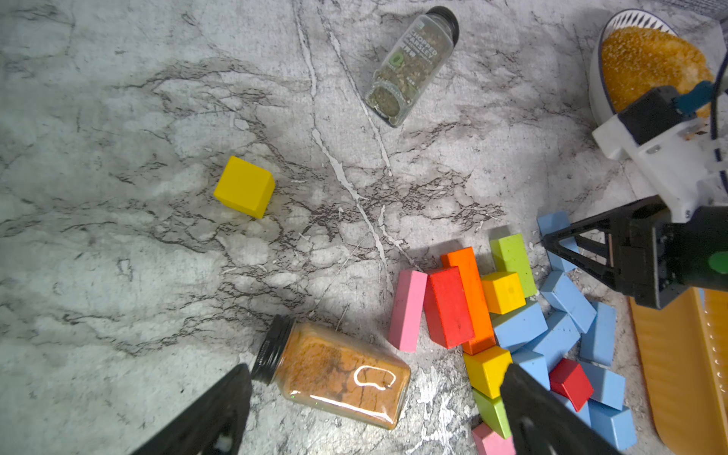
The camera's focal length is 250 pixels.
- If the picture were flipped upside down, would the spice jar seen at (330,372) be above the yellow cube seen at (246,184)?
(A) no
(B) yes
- B
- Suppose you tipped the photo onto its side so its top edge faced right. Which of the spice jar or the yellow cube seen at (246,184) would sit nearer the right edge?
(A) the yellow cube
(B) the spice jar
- A
